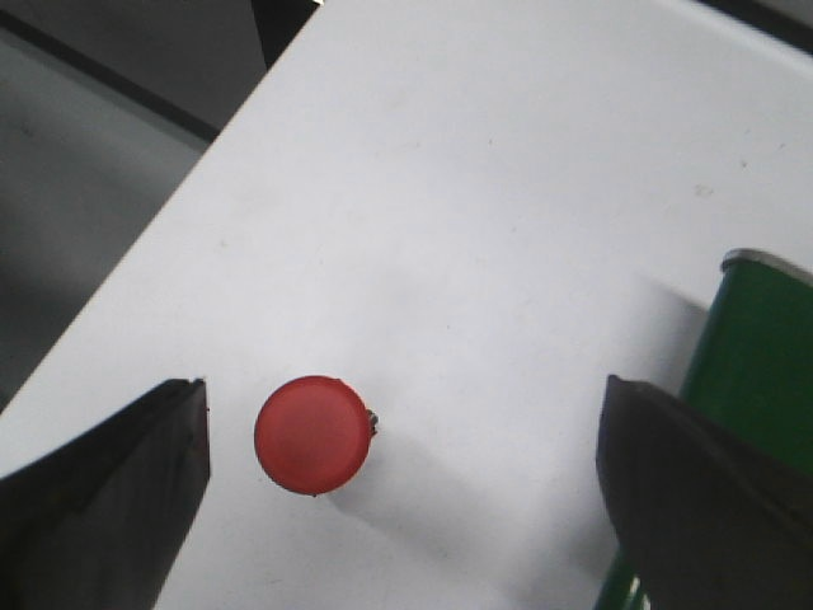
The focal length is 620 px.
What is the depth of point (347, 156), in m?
0.322
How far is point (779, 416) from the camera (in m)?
0.225
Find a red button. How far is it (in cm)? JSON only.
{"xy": [311, 431], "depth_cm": 20.8}
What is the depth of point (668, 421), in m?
0.093
